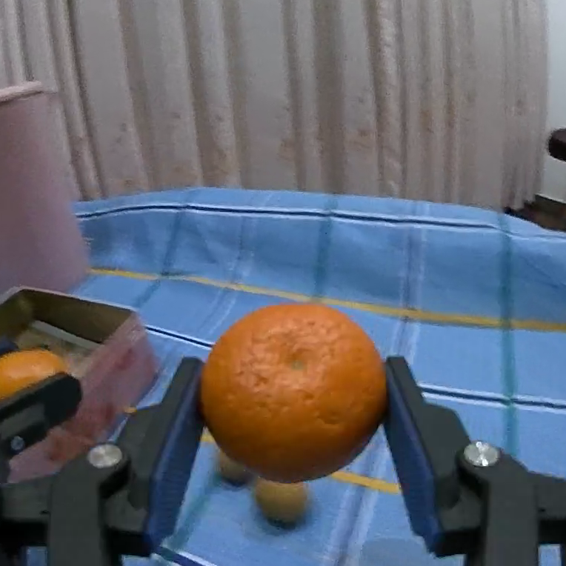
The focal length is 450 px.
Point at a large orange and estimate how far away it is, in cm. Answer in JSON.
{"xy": [293, 384], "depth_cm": 9.7}
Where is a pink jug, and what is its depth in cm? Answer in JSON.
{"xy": [8, 184], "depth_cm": 36.5}
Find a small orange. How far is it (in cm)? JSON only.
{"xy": [21, 368], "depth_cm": 15.0}
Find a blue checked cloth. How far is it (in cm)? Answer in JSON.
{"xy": [535, 331], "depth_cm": 30.0}
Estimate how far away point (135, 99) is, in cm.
101.3
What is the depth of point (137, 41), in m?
0.981
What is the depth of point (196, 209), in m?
0.451
